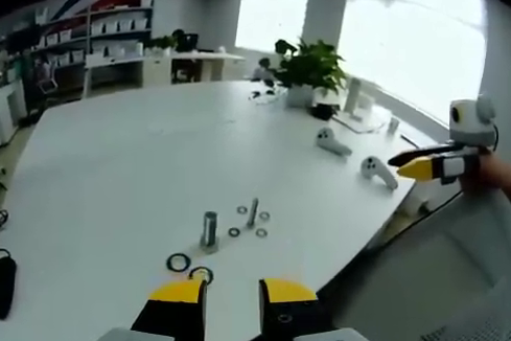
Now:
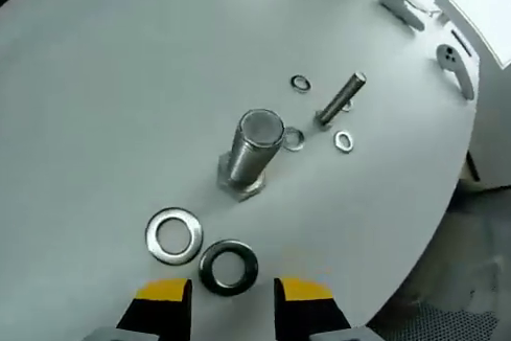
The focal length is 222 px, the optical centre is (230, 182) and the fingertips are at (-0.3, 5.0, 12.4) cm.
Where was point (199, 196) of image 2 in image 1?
[191, 250]
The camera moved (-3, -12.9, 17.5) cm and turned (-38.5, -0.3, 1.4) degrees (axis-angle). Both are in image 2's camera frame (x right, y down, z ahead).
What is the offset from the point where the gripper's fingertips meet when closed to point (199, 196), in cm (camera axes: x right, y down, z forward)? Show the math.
Same point in image 1: (191, 250)
Lens distortion: small
Corrected for the turn = (191, 250) rotated by (38.5, 0.3, -1.4) degrees = (191, 96)
Disparity in y = 96 - 196 = -100 px
Pixels from centre = 96 - 182 = -86 px
Depth = (focal length · move down - pixels from centre · move ahead) / disparity = (222 · (-12.9) - (-86) · 17.5) / (-100) = (-2863.8 - (-1505)) / (-100) = -1358.8 / (-100) = 13.6 cm
Right of the camera = (x - centre x) · depth / focal length = (199 - 230) · 13.6 / 222 = -1.9 cm
Down from the camera = (y - centre y) · depth / focal length = (196 - 182) · 13.6 / 222 = 0.9 cm
Offset = (right, down, depth) - fingertips = (-1.9, 0.9, 13.6) - (-0.3, 5.0, 12.4) = (-1.6, -4.1, 1.2) cm
Would the fingertips close on that exact spot? no
